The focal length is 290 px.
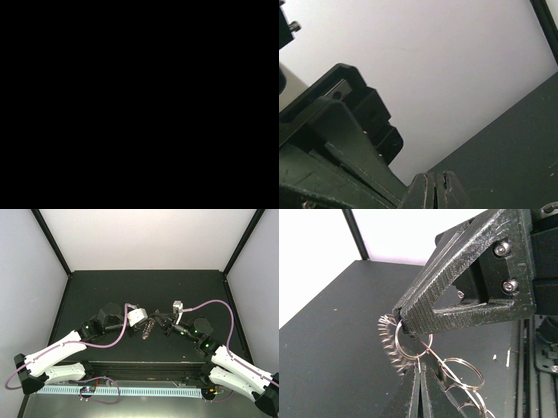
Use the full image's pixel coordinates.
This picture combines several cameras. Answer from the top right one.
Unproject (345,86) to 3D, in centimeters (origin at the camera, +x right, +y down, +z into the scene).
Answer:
(-4.2, -1.1, 17.0)

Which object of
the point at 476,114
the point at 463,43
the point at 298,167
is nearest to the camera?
the point at 298,167

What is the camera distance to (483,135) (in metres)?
0.749

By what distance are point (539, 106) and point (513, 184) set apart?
26.2cm

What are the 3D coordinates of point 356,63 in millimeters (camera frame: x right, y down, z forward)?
(-150, -101, 700)

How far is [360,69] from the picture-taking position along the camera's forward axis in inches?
27.77

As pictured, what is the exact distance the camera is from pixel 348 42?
68.5 cm

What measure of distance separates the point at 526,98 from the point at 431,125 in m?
0.270

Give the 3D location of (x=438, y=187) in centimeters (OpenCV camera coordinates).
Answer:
(0.5, 2.2, 7.8)

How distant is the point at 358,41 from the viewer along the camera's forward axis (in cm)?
69.2

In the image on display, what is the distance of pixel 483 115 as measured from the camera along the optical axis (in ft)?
2.761

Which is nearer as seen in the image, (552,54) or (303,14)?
(303,14)

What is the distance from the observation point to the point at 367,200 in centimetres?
11.6

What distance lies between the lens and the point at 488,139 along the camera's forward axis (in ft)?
2.362

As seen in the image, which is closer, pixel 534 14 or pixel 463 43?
pixel 463 43

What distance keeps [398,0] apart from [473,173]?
44.7 centimetres

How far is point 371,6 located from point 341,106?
0.595m

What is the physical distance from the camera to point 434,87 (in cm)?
77.7

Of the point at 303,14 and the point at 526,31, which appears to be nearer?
the point at 303,14

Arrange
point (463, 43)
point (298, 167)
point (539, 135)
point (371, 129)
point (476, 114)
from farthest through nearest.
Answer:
point (476, 114), point (463, 43), point (539, 135), point (371, 129), point (298, 167)

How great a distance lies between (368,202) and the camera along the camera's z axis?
11.6 cm

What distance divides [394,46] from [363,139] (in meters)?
0.612

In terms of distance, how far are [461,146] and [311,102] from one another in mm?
637
